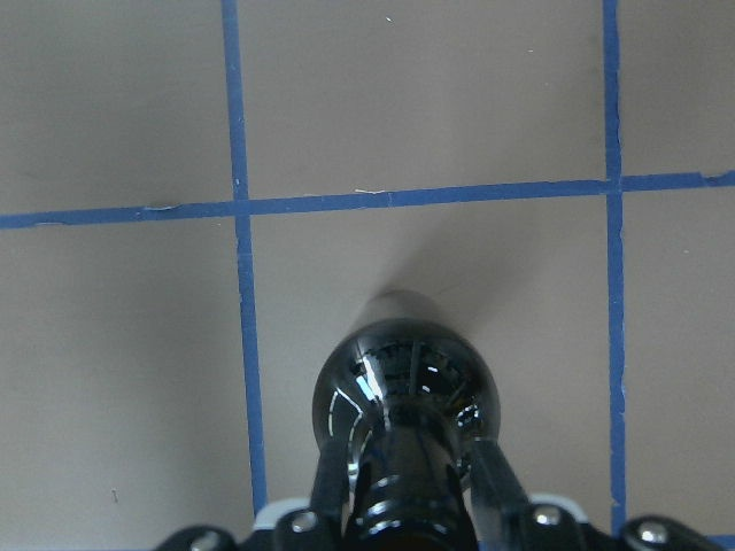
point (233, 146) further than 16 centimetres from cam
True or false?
true
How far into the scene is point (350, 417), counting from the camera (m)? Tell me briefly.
The depth of point (350, 417) is 0.190 metres.
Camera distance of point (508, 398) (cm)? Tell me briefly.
Point (508, 398) has a depth from the camera of 35.2 centimetres.
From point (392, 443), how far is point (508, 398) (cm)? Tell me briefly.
Measured point to point, point (392, 443) and point (508, 398) are 22.3 centimetres apart.
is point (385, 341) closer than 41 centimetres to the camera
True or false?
true
